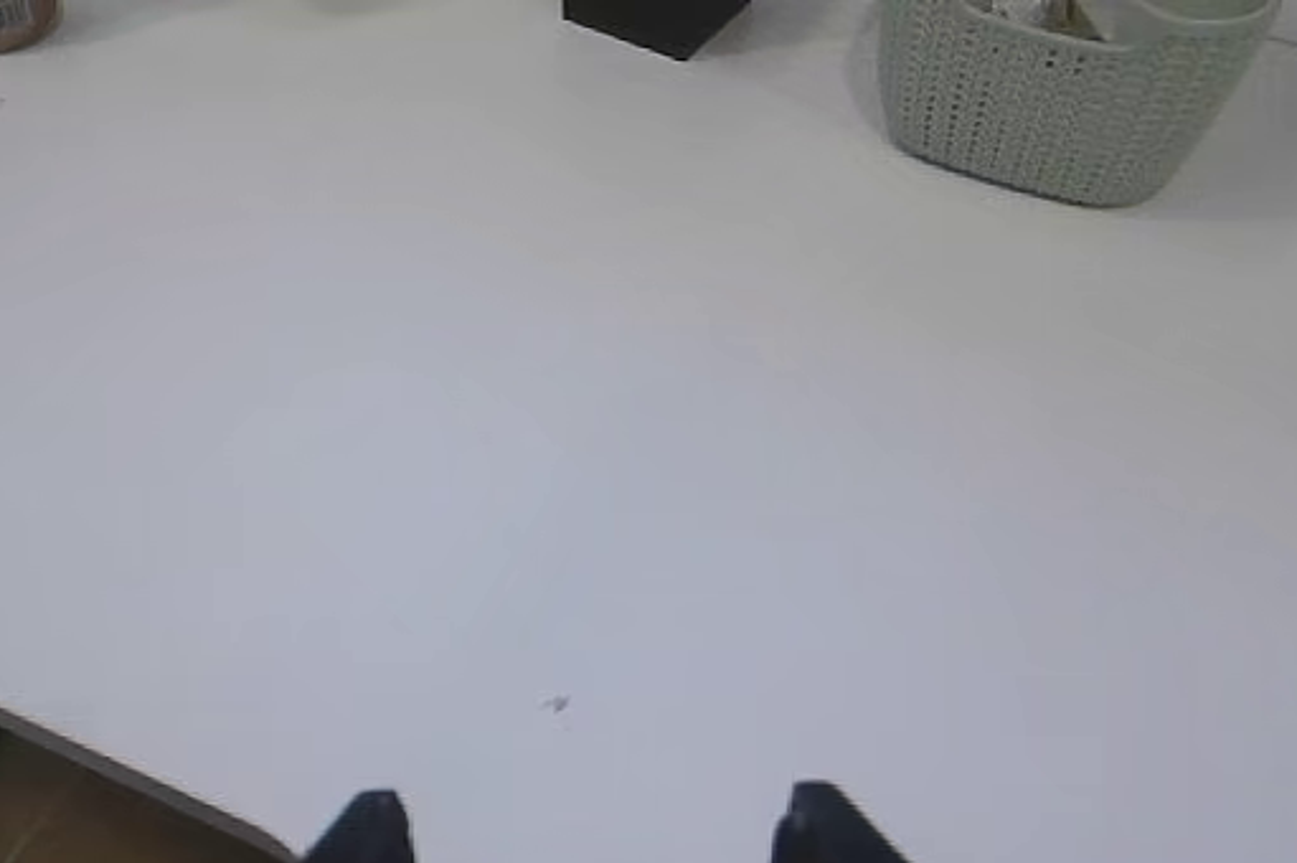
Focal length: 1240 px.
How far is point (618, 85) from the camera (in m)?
0.583
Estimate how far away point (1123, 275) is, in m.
0.502
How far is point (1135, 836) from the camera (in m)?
0.352
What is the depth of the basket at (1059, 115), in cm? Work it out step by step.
True span ~ 13.2 cm
Opposite edges: (884, 102), (1222, 102)
Span in pixels = 1222 - 884 = 338 px
Distance = focal length * true span / span in pixels = 1240 * 13.2 / 338 = 48.4 cm
